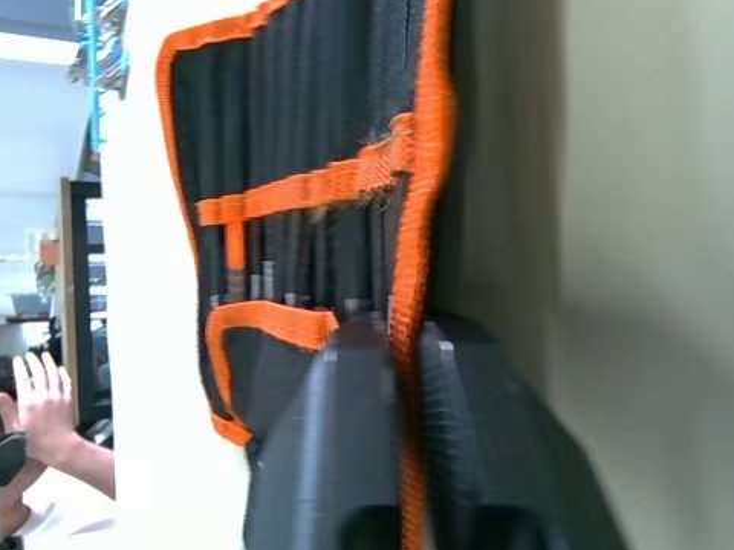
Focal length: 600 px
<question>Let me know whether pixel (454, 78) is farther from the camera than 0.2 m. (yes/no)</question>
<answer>No.</answer>
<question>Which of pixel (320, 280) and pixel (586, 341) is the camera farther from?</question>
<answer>Pixel (320, 280).</answer>
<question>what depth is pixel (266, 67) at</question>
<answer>Approx. 0.159 m.</answer>
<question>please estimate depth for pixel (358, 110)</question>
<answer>Approx. 0.119 m.</answer>
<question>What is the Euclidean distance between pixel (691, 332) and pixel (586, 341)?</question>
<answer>Approx. 0.014 m.</answer>
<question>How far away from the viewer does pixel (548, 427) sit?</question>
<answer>Approx. 0.068 m.</answer>
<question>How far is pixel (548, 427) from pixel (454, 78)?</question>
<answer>Approx. 0.058 m.</answer>
